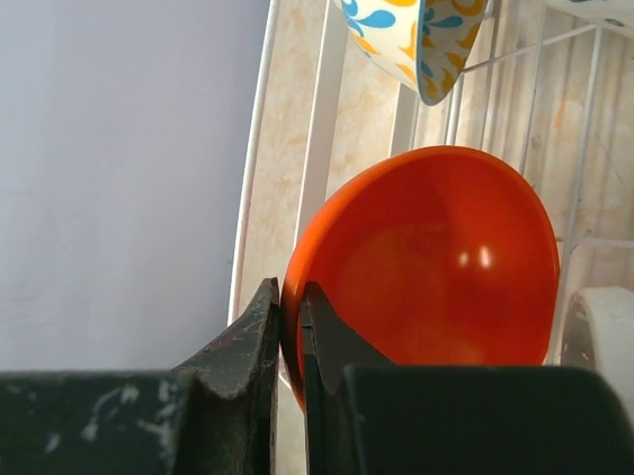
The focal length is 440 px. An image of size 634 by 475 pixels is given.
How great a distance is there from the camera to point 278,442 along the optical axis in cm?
48.2

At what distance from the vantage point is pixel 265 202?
0.601 m

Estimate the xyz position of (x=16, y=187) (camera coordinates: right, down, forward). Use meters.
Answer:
(-0.410, -0.068, 0.585)

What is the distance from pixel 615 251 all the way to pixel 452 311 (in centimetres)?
8.1

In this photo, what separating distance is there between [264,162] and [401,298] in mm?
474

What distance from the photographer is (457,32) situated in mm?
231

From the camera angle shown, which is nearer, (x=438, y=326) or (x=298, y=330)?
(x=298, y=330)

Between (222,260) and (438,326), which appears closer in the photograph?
(438,326)

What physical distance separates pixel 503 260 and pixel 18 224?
0.635 m

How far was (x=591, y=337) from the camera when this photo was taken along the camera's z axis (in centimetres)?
8.2

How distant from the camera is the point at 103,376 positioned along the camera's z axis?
35 mm

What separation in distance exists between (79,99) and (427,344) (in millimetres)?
620

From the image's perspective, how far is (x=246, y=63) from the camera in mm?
705

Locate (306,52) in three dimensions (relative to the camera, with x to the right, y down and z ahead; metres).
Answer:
(-0.012, -0.224, 0.529)

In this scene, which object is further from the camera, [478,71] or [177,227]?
[177,227]

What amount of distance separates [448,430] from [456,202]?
0.477ft

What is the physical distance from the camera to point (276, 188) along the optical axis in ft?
1.864

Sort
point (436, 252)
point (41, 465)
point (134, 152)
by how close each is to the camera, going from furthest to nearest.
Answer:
point (134, 152)
point (436, 252)
point (41, 465)

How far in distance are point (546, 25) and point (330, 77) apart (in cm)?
12.2

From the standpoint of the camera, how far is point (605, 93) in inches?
8.22

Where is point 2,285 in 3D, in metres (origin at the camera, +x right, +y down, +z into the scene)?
(-0.429, 0.065, 0.585)

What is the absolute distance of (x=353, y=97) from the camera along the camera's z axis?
0.418 m

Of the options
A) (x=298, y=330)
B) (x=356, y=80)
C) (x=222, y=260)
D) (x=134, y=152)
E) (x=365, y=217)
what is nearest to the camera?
(x=298, y=330)
